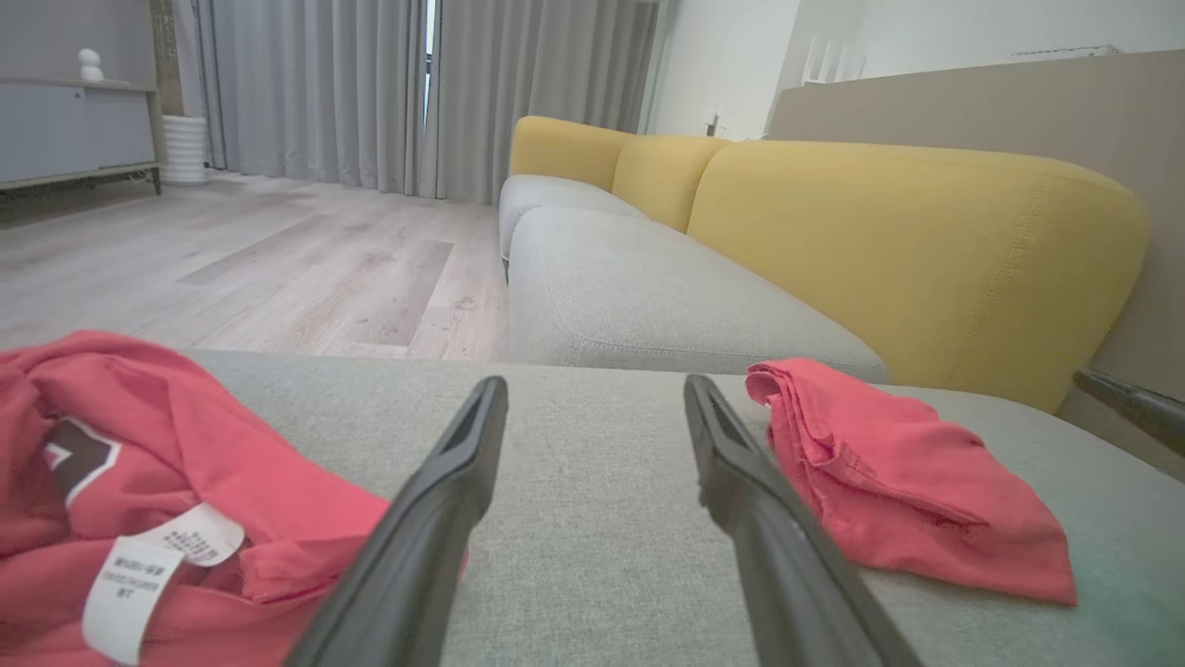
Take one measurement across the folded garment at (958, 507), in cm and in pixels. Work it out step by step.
Physical span ≈ 17.4 cm
Endpoints: (767, 437), (1067, 548)
Span in pixels = √((1067 - 767)² + (548 - 437)²) = 320 px
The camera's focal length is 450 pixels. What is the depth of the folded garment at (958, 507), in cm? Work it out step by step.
Distance from the camera = focal length · physical span / span in pixels = 450 · 17.4 / 320 = 24.5 cm
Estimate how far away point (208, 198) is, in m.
2.250
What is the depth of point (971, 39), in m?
1.194
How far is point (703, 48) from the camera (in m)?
2.375
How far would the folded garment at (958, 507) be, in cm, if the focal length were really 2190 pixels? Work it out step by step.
Distance from the camera = focal length · physical span / span in pixels = 2190 · 17.4 / 320 = 119.1 cm
